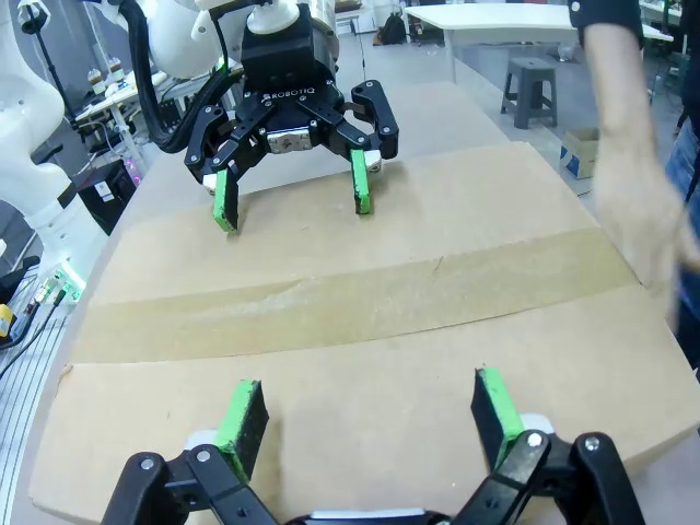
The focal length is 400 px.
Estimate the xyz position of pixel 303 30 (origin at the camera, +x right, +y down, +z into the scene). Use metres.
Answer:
(-0.033, -0.170, 0.243)

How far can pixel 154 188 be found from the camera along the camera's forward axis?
0.587 metres

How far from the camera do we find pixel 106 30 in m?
3.557

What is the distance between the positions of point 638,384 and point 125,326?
0.270 m

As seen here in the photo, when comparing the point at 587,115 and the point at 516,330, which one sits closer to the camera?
the point at 516,330

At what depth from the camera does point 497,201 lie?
24.1 centimetres

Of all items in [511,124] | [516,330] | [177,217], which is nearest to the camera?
[516,330]

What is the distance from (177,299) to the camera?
22.8cm

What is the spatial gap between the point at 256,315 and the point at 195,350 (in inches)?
1.50

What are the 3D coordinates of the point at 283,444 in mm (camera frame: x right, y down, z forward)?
(-28, 72, 151)

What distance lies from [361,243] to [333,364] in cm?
8.4

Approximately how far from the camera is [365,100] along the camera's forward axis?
0.266 m

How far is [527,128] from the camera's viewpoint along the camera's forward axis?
2.179m

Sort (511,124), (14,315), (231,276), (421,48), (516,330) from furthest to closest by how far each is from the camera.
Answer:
(421,48)
(511,124)
(14,315)
(231,276)
(516,330)

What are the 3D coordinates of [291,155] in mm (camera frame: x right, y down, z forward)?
(-87, -169, 560)

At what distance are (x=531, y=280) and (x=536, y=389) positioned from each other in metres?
0.070

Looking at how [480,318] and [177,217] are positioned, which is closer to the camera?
[480,318]

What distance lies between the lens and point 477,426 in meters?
0.124

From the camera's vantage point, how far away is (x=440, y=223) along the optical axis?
0.234 m

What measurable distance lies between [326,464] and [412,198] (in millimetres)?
178

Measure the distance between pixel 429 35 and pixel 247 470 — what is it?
444.6 cm

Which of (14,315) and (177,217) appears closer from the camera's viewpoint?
(177,217)

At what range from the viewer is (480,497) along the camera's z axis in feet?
0.248
